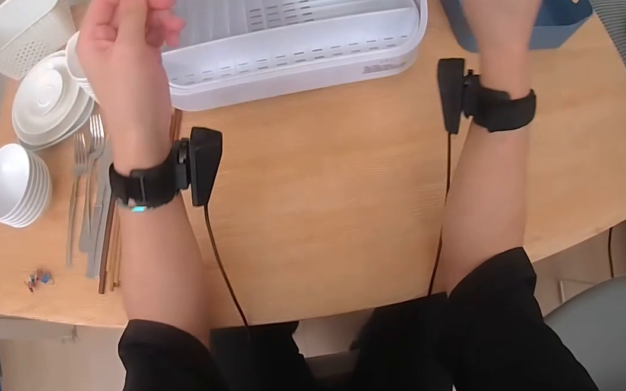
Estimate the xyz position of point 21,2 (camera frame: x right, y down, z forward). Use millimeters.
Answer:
(-505, -315, 416)

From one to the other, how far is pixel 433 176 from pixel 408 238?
0.082 meters

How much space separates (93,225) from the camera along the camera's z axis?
42.5 centimetres

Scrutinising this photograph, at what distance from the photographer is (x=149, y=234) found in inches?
11.70

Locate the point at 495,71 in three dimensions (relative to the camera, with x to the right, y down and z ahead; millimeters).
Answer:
(151, -92, 259)

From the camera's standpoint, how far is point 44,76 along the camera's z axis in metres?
0.450

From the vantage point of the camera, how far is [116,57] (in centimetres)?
20.9

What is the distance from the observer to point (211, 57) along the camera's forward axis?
0.438 metres

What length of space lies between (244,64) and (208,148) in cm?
19.3

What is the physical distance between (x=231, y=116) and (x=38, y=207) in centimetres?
29.1

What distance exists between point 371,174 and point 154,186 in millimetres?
255

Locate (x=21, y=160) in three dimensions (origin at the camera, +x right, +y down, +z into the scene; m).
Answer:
(-0.374, -0.028, 0.363)

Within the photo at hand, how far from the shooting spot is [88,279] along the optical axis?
40.3cm

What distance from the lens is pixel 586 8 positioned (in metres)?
0.393

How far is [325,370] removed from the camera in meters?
0.603

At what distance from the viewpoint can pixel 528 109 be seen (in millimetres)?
278
